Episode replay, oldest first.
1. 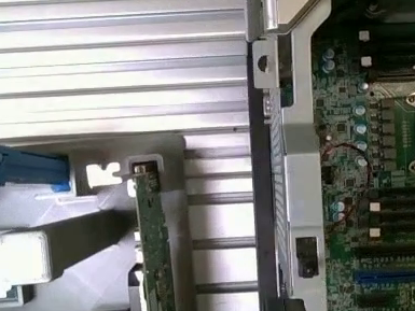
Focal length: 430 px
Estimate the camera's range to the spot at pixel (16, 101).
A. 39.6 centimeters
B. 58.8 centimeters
A. 39.6 centimeters
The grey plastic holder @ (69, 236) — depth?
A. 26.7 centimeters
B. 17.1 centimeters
A. 26.7 centimeters
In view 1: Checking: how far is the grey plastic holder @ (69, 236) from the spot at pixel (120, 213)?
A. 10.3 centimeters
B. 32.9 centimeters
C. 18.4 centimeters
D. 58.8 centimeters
A. 10.3 centimeters
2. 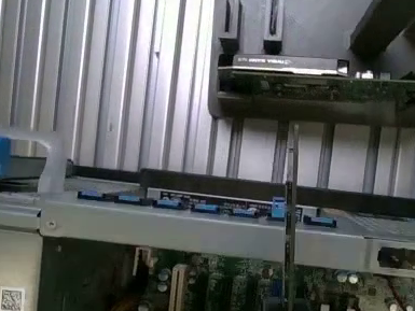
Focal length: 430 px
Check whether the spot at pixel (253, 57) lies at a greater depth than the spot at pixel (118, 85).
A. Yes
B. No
B. No
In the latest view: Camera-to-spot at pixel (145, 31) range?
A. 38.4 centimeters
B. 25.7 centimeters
A. 38.4 centimeters
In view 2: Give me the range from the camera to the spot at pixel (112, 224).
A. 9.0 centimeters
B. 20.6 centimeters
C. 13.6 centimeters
B. 20.6 centimeters
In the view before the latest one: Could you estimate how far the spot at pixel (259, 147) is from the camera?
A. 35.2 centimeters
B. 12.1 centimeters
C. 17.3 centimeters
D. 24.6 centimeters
A. 35.2 centimeters
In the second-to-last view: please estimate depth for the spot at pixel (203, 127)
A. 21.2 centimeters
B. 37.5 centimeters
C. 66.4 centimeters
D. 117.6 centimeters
B. 37.5 centimeters
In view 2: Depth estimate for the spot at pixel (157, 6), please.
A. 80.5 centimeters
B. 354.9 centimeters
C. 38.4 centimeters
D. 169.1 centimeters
C. 38.4 centimeters
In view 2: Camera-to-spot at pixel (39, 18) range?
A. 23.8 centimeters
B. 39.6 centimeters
B. 39.6 centimeters
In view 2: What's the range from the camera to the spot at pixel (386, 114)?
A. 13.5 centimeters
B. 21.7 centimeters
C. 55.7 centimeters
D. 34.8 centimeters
D. 34.8 centimeters
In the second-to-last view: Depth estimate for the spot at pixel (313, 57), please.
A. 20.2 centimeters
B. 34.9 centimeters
B. 34.9 centimeters
